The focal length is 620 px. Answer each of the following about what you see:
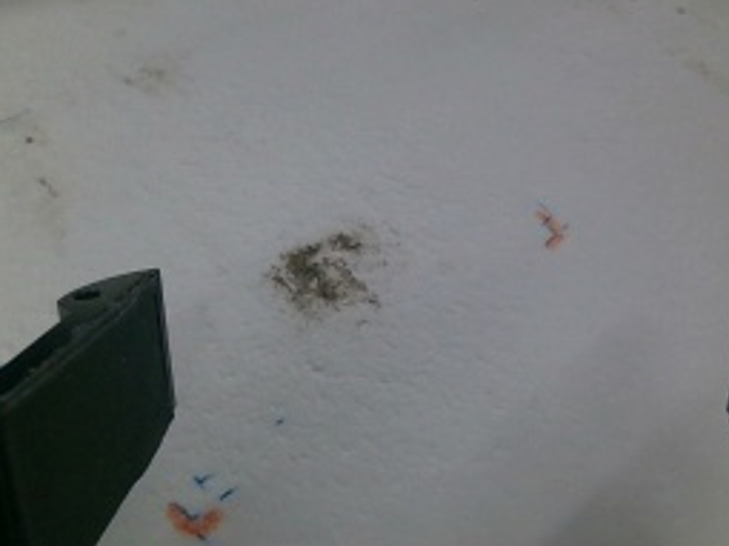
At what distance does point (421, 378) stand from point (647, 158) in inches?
3.72

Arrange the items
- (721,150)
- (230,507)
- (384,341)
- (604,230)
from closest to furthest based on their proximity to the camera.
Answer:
(230,507) < (384,341) < (604,230) < (721,150)

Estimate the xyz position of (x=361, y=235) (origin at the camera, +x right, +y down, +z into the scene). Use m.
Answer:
(0.000, -0.009, 0.143)

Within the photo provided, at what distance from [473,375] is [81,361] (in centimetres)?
7.9

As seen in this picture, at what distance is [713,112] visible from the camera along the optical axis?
181 millimetres

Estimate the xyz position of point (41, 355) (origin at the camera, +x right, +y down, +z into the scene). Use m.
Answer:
(-0.035, 0.009, 0.068)

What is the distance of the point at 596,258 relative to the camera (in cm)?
14.7

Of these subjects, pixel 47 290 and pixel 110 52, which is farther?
pixel 110 52

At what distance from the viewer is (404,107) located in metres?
0.168

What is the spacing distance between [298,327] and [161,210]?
0.043 meters

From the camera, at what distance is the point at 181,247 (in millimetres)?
136

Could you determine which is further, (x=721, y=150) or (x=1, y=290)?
(x=721, y=150)

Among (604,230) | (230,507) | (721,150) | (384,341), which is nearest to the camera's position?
(230,507)

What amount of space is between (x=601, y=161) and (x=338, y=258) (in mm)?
79

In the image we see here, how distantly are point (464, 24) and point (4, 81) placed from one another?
12.9 centimetres

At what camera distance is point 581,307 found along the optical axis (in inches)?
5.46

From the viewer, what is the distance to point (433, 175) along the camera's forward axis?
15.5 centimetres

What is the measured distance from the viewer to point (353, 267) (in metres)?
0.138

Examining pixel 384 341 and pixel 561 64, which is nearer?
pixel 384 341

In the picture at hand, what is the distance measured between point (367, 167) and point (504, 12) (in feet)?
0.275

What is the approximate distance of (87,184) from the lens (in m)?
0.143

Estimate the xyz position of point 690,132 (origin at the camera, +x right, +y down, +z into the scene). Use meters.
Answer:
(0.095, -0.041, 0.175)

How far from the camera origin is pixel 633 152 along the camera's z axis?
16.8cm
